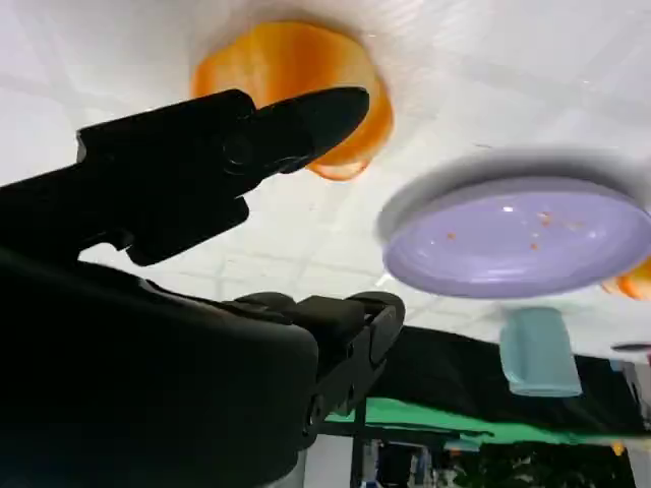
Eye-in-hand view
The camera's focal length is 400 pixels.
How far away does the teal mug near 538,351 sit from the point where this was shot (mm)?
472
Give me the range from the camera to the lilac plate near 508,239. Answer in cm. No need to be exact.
33
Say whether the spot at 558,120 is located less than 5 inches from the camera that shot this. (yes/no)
No.
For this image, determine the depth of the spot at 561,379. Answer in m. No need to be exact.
0.45
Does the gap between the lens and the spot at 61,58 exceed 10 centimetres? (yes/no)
Yes.
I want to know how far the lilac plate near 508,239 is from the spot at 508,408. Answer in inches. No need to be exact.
28
